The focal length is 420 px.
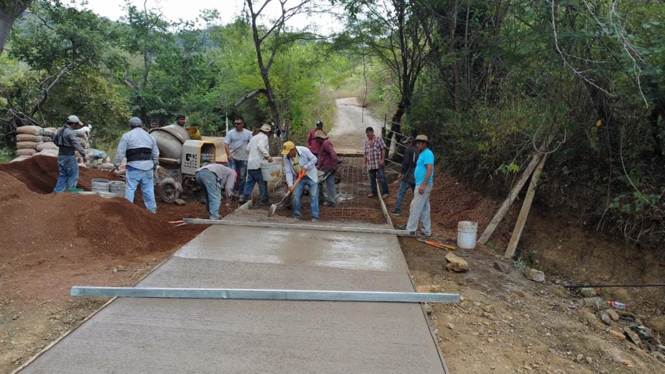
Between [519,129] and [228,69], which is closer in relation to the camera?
[519,129]

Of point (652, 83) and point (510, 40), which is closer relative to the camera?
point (652, 83)

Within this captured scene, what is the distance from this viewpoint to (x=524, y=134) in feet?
23.6

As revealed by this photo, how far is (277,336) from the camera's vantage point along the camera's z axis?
3051 millimetres

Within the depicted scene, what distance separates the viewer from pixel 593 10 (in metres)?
4.89

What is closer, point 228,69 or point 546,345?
point 546,345

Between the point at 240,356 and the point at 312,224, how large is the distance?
377cm

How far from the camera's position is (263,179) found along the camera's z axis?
8016 mm

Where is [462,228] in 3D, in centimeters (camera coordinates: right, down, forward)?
(189, 61, 612)

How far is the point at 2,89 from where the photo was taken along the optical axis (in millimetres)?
12094

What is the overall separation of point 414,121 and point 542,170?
5462 millimetres

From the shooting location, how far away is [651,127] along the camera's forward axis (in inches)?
210

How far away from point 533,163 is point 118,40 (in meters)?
14.0

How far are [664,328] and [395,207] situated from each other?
460 centimetres

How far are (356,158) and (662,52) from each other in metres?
10.7

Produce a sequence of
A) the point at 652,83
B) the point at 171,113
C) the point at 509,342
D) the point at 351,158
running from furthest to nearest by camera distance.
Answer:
the point at 171,113
the point at 351,158
the point at 652,83
the point at 509,342

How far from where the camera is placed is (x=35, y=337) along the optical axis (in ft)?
10.2

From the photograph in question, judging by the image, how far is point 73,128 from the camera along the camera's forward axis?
7.37 metres

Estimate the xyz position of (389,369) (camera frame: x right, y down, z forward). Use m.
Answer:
(0.37, 1.18, 2.72)

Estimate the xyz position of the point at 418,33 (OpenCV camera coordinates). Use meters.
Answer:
(2.37, -4.23, 11.56)

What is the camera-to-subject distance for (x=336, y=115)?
90.9ft

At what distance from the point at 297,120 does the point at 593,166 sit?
16304 millimetres

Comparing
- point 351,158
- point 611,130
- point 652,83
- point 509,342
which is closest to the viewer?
point 509,342
